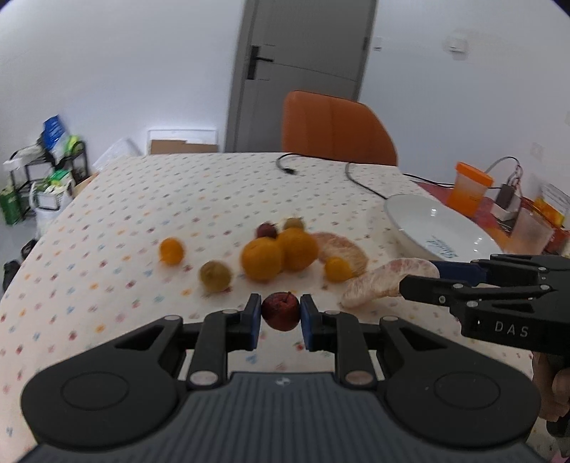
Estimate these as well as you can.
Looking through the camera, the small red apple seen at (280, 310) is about 13.7 cm away.
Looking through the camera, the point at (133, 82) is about 126.0 cm away.
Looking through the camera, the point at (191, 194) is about 36.3 cm away.
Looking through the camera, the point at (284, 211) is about 36.2 cm away.
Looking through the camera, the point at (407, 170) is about 130.7 cm away.
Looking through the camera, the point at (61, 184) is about 112.1 cm away.
